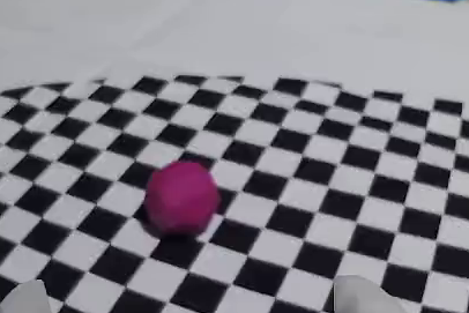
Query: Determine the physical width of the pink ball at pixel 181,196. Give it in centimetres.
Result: approx. 3.4 cm
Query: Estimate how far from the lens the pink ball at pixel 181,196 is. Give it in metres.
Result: approx. 0.272 m
